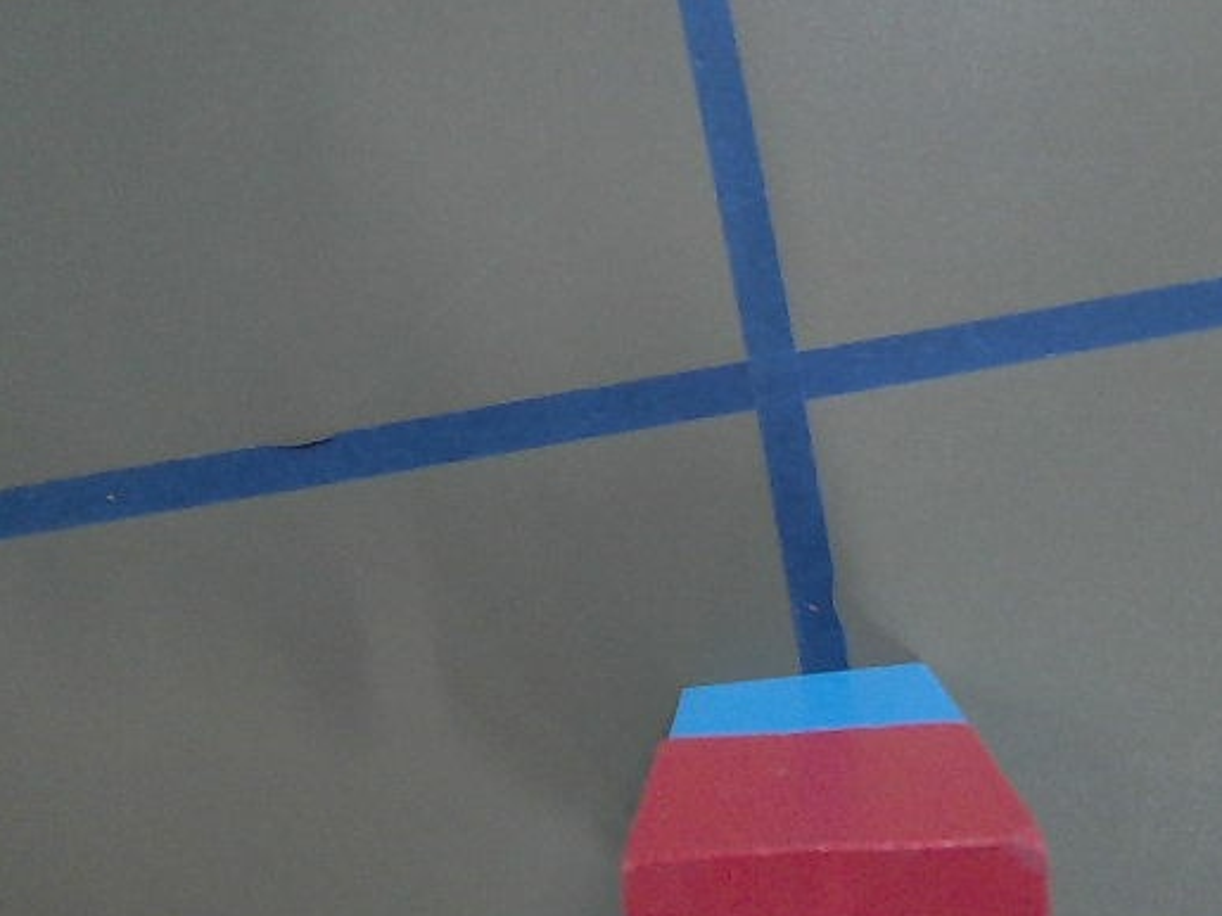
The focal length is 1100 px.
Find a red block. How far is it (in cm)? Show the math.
Location: (850, 874)
Opposite edges: (625, 870), (1047, 870)
Size in the image = 1047 - 625 = 422 px
Actual size ≈ 5.0 cm
Distance from the camera = focal length · actual size / size in the image = 1100 · 5.0 / 422 = 13.0 cm
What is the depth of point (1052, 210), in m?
0.224
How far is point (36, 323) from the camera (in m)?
0.224
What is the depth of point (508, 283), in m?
0.224
